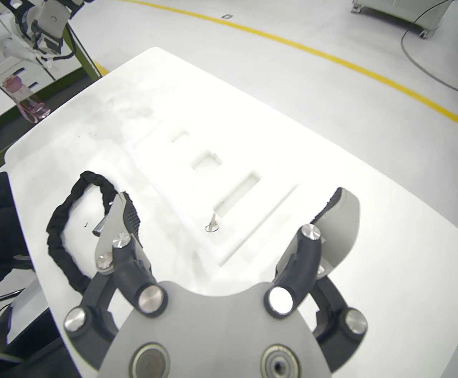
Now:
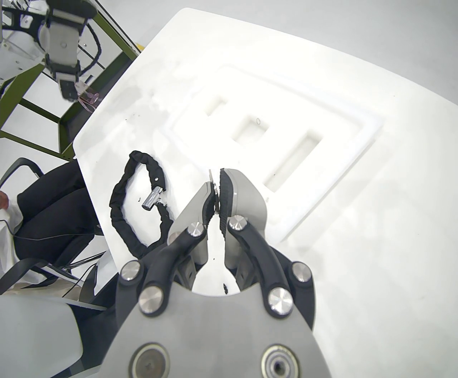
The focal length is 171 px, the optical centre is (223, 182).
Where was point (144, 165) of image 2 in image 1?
[96, 187]
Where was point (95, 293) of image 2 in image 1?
[8, 341]
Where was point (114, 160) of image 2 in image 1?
[57, 178]
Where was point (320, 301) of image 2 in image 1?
hidden
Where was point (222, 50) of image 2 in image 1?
[189, 91]
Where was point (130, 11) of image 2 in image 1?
[94, 30]
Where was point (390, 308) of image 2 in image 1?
hidden
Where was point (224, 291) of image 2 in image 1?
hidden
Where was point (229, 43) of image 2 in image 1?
[196, 86]
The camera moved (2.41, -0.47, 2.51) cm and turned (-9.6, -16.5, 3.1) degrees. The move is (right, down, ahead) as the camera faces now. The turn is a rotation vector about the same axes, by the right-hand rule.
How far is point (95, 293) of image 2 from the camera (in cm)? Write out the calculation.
Match in image 1: (8, 341)
Lens distortion: too large to triangulate
Estimated depth ≈ 66.2 cm
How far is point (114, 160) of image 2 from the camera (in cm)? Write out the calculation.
Match in image 1: (57, 178)
Lens distortion: too large to triangulate
Estimated depth ≈ 45.5 cm
